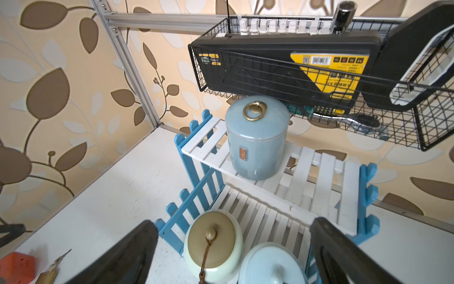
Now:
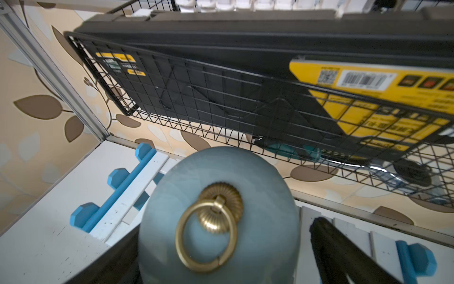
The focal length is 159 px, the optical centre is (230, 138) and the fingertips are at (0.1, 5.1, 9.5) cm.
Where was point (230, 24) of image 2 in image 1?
[266, 39]
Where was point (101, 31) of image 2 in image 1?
[206, 43]
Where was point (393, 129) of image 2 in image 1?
[340, 85]
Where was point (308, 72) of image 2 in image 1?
[298, 58]
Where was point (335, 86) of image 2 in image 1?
[310, 64]
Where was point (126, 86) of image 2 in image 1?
[207, 71]
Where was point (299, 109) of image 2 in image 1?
[297, 77]
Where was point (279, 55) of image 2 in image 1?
[286, 51]
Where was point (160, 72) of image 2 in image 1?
[230, 62]
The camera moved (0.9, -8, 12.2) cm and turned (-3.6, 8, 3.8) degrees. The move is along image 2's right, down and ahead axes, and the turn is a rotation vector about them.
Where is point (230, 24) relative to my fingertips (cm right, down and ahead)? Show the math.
Match in image 1: (266, 39)
Lens distortion: small
Corrected for the turn = (266, 39) rotated by (3.6, -8, -3.8) degrees = (237, 25)
Shift in x = 237 - 230 = 7 px, too small to triangulate
Estimated depth ≈ 8.7 cm
Right of the camera ≈ 0.0 cm
Down from the camera ≈ -5.8 cm
Offset = (right, down, depth) - fingertips = (0.0, -5.8, 8.7) - (0.1, 5.1, 9.5) = (-0.1, -10.9, -0.8) cm
Between the fingers? no
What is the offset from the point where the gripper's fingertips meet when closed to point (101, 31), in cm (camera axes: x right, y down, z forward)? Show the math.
Match in image 1: (206, 43)
Lens distortion: small
Corrected for the turn = (206, 43) rotated by (3.6, -8, -3.8) degrees = (174, 28)
Shift in x = 174 - 101 = 73 px
Pixels from centre = 174 - 230 = -56 px
Depth = (focal length · move right - pixels from centre · move ahead) / shift = (159 · 0.9 - (-56) · 12.2) / 73 = (143.1 - (-683.2)) / 73 = 826.3 / 73 = 11.3 cm
Right of the camera ≈ -9.2 cm
Down from the camera ≈ -7.1 cm
Offset = (right, down, depth) - fingertips = (-9.2, -7.1, 11.3) - (0.1, 5.1, 9.5) = (-9.3, -12.2, 1.8) cm
Between the fingers? no
